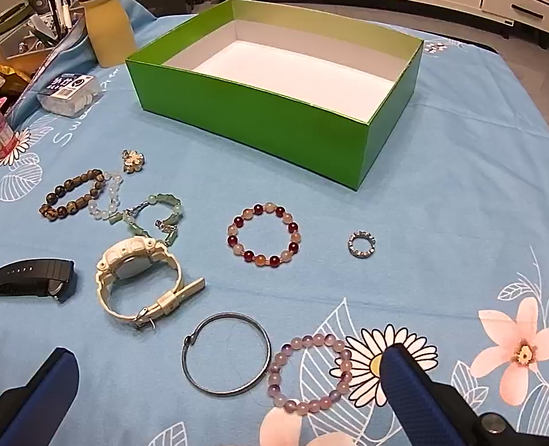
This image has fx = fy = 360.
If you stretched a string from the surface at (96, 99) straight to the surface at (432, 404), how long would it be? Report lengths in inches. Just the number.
19.7
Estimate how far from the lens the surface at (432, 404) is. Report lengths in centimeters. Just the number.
7.8
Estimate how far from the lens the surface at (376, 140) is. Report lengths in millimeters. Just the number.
304
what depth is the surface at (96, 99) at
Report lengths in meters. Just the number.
0.429
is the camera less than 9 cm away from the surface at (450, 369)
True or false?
false
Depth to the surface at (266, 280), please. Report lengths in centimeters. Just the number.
26.5
